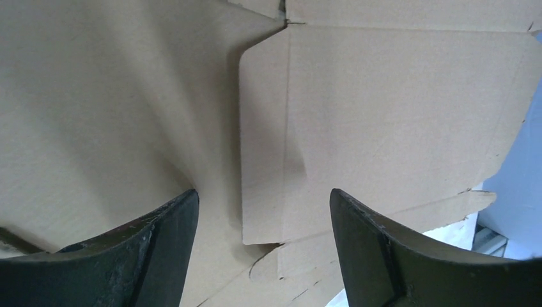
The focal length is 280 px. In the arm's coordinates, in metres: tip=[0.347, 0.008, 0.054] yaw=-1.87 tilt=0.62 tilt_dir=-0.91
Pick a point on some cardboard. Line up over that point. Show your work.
Cardboard: at (387, 105)
Spot straight below the gripper: (259, 187)
Gap right in the picture ~ 0.084 m
Gap up in the picture ~ 0.040 m
Picture right, in the arm's axes = (cos(yaw), sin(yaw)) = (cos(-1.87), sin(-1.87)) = (-0.295, -0.956)
Picture up, in the arm's axes = (-sin(yaw), cos(yaw)) = (0.956, -0.295)
Move = gap right * picture right + gap up * picture up = 0.084 * (-0.295, -0.956) + 0.040 * (0.956, -0.295) = (0.013, -0.092) m
Target = tip + move = (0.347, 0.008) + (0.013, -0.092) = (0.360, -0.084) m
Distance to move = sqrt(0.013**2 + (-0.092)**2) = 0.093 m
Lined up already (within 0.02 m)? 0.093 >= 0.02, so no
